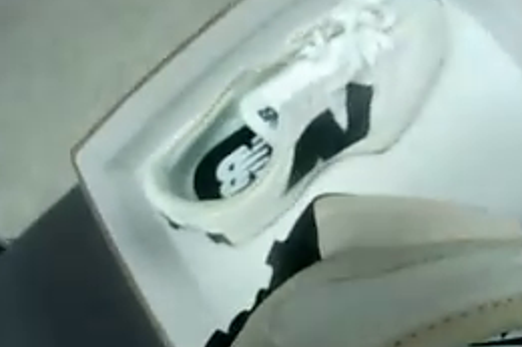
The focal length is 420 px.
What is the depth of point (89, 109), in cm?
150.5
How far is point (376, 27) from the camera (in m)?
0.295
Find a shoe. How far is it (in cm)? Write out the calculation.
Pixel: (340, 97)
Edges: (270, 64), (336, 162)
Size in the image = sqrt((336 - 270)**2 + (162 - 64)**2) = 118 px
Physical size ~ 9.1 cm
Distance from the camera = focal length * physical size / size in the image = 420 * 9.1 / 118 = 32.4 cm
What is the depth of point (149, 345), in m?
0.412
